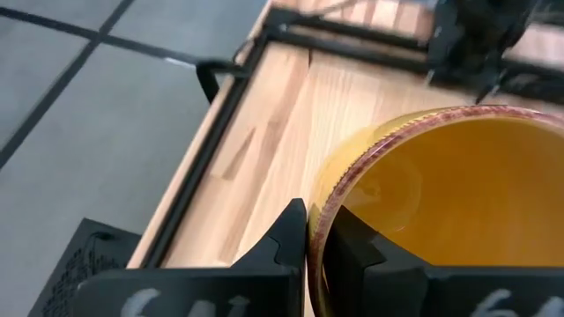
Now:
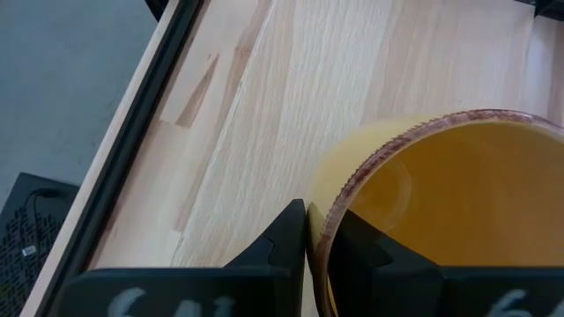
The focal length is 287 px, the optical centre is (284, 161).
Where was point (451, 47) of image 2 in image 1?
hidden
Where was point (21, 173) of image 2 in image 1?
[84, 219]
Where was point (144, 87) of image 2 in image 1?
[201, 151]
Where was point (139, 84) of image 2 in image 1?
[197, 148]
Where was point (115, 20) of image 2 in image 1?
[160, 94]
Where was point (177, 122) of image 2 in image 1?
[223, 177]
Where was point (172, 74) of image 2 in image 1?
[220, 141]
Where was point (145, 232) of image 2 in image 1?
[195, 262]
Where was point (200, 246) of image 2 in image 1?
hidden
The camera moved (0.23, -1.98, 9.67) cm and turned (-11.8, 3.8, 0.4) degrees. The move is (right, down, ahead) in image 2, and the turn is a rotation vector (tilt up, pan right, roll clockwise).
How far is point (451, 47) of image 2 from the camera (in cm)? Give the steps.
Same point in image 1: hidden, so can't triangulate
Depth by eye ≈ 21.3 cm
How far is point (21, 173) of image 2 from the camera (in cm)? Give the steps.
Same point in image 1: (84, 219)
Lens distortion: small
Without the rotation = (84, 219) rotated by (11.8, -3.8, -0.4) degrees = (59, 162)
Disparity in x = 59 − 21 = 38 px
Pixels from centre = 59 − 284 = -225 px
Depth = (focal length × move right − pixels from centre × move ahead) ÷ disparity = (287 × 0.23 − (-225) × 9.67) ÷ 38 = (66.01 − (-2175.75)) ÷ 38 = 2241.76 ÷ 38 = 59.0 cm
